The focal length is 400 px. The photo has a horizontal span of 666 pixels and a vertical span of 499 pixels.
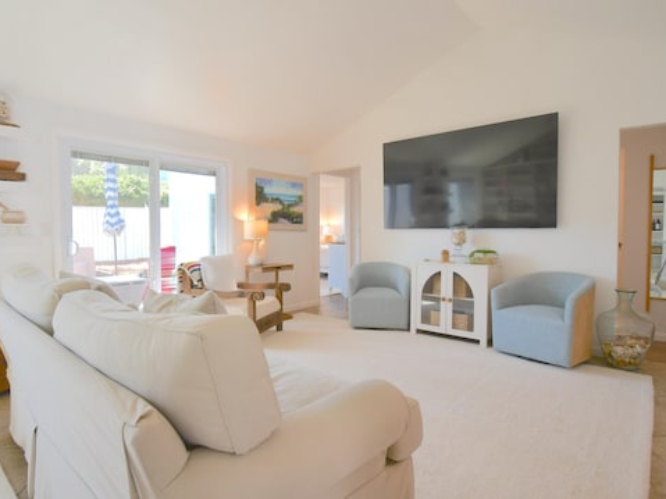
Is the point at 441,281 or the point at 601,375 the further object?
the point at 441,281

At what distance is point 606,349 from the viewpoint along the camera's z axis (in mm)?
3628

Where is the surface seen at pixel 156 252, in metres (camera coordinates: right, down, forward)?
(-1.99, 0.03, 4.39)

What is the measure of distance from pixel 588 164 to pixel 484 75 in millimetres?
1431

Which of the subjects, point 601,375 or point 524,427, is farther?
point 601,375

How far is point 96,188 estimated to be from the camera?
3.93m

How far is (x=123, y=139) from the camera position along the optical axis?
404 cm

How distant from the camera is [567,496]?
181 cm

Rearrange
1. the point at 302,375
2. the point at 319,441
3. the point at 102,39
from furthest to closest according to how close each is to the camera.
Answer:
the point at 102,39 → the point at 302,375 → the point at 319,441

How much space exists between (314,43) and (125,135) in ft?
7.06

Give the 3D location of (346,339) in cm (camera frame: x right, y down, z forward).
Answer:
(14, 96, 430)

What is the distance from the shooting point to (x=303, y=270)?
241 inches

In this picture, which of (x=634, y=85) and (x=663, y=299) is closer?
(x=634, y=85)

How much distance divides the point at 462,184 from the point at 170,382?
429 centimetres

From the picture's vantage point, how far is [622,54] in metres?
3.76

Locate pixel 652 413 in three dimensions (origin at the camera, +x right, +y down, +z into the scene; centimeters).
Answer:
(200, 103, 266)

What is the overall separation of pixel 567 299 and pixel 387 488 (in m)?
2.82

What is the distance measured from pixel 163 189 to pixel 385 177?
2745mm

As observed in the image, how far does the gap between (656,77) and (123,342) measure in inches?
179

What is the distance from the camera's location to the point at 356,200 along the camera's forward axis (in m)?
7.37

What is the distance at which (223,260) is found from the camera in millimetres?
4477

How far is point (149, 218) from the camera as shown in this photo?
4.36m

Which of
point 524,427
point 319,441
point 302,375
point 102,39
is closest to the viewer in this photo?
point 319,441
